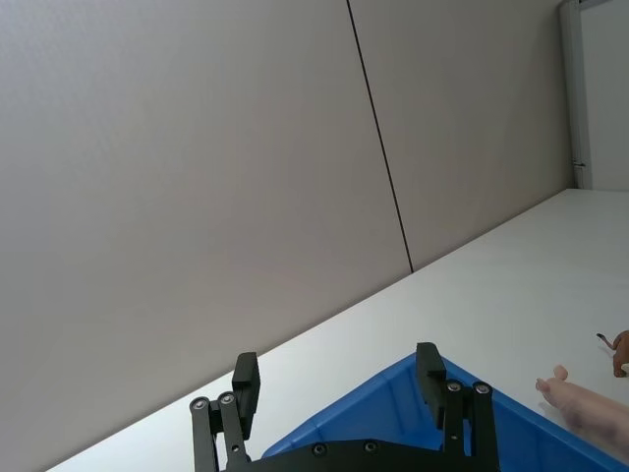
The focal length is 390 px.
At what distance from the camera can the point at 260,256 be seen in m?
0.518

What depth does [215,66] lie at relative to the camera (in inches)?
18.26

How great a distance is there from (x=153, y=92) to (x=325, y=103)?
22.1 centimetres

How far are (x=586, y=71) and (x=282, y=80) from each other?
53.0 cm

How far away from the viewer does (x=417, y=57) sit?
58.2 cm

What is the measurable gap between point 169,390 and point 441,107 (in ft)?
1.865

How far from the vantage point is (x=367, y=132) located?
1.860 ft

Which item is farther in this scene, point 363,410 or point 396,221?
point 396,221

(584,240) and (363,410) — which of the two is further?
(584,240)

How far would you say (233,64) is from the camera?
18.62 inches

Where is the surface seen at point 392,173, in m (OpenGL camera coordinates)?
(0.118, 0.087, -0.598)

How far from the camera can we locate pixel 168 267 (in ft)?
1.517

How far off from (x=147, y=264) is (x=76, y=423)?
197 mm

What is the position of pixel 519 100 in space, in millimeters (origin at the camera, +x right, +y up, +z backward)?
(358, 228, -677)

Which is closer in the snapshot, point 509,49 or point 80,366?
point 80,366

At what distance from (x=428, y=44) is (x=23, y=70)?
0.519 m

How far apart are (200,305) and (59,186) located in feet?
0.674

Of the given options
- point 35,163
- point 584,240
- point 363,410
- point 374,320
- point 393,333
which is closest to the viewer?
point 363,410

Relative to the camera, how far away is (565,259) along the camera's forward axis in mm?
556

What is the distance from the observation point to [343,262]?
1.904ft

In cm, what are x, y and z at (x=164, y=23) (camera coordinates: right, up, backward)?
(-17.1, 23.3, -43.2)

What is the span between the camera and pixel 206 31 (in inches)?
17.88

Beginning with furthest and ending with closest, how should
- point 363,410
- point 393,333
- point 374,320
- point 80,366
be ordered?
point 374,320, point 393,333, point 80,366, point 363,410
